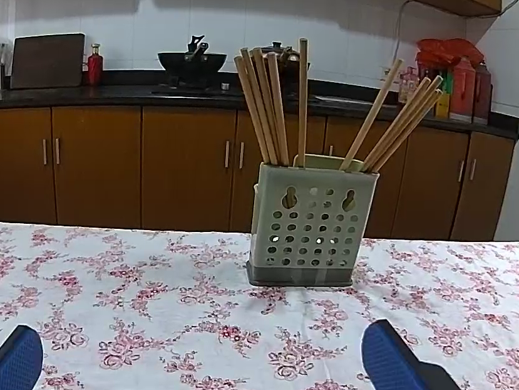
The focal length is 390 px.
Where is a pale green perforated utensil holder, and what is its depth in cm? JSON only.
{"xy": [310, 214], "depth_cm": 41.1}
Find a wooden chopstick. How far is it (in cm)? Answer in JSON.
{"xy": [240, 64], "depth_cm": 31.9}
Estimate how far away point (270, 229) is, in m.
0.416
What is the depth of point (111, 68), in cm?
193.3
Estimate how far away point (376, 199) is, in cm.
164.4
